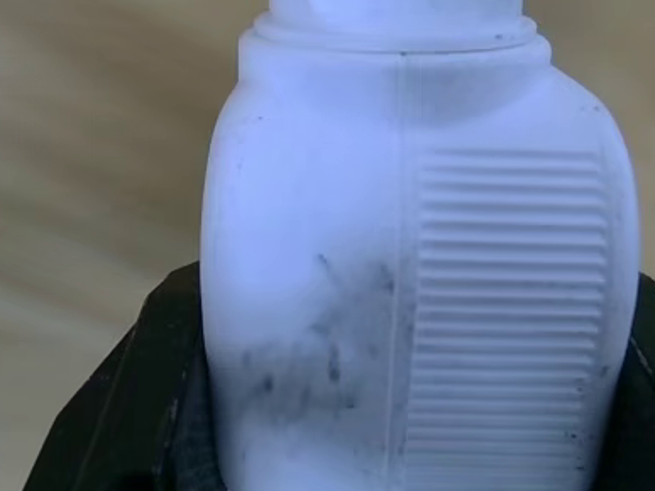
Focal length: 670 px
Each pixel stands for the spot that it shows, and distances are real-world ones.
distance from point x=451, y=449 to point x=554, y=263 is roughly 0.024 metres
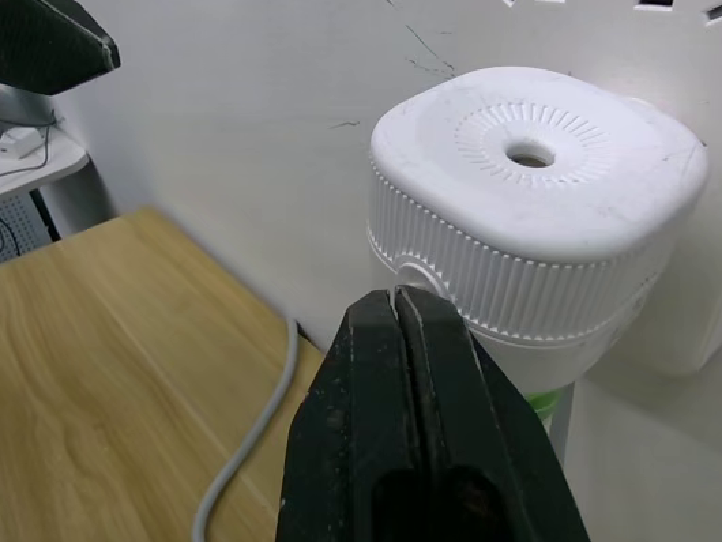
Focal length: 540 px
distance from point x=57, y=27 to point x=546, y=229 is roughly 0.122 metres
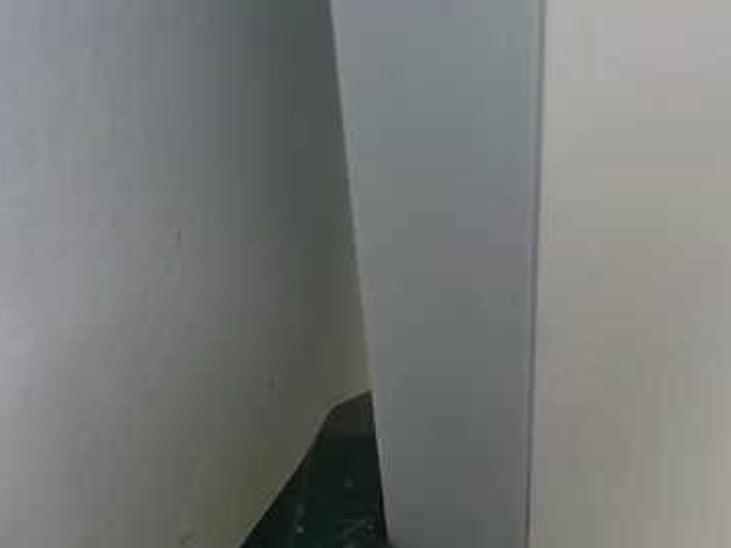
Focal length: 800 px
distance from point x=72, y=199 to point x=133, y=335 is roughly 0.015 metres
